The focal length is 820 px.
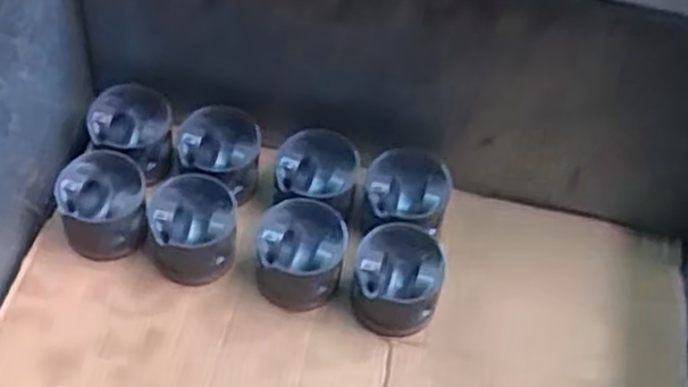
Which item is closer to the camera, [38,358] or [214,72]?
[38,358]

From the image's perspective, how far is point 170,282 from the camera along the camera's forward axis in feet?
2.79

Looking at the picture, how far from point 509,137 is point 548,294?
17.2 centimetres

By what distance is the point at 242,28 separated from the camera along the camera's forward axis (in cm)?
82.8

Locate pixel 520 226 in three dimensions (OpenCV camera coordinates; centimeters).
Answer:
(19.6, 3.8, 93.8)

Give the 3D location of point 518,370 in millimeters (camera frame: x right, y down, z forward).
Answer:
(174, 178, 832)

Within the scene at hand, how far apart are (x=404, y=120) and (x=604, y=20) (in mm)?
229

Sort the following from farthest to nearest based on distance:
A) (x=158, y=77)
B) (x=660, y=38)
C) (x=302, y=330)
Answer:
(x=158, y=77)
(x=302, y=330)
(x=660, y=38)

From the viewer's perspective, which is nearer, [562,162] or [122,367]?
[122,367]

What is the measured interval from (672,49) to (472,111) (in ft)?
0.62

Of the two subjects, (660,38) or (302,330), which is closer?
(660,38)

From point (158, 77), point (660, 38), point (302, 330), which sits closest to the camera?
point (660, 38)

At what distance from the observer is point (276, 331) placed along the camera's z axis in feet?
2.69

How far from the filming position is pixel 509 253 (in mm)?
918

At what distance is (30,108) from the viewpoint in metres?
0.79

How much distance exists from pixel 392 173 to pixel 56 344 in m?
0.39

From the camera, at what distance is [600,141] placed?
822 mm

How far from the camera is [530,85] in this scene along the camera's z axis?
788 mm

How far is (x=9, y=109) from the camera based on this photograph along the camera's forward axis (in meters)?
0.75

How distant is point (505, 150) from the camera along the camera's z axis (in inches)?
34.56

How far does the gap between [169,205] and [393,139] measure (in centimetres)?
25.4

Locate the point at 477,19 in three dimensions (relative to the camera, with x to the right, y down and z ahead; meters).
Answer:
(0.117, -0.154, 0.751)

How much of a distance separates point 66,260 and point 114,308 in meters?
0.08
